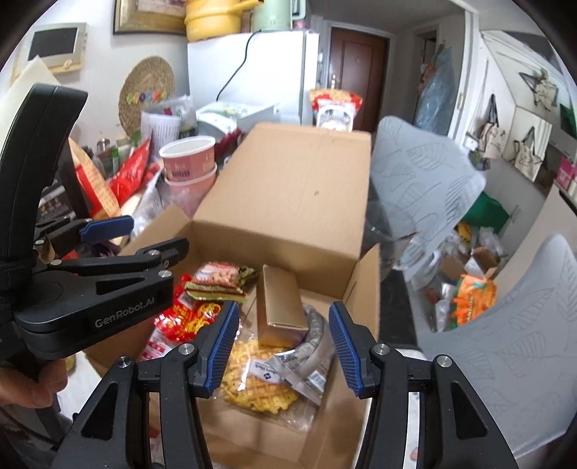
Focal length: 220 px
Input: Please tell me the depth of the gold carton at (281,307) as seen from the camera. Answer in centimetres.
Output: roughly 23.4 centimetres
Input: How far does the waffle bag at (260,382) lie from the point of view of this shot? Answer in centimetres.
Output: roughly 19.3 centimetres
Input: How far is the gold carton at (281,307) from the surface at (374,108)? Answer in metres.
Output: roughly 3.730 metres
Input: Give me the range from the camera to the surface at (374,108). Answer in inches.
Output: roughly 111.5 inches
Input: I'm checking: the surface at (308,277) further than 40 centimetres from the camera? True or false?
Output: false
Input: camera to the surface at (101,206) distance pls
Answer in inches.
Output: roughly 10.1 inches
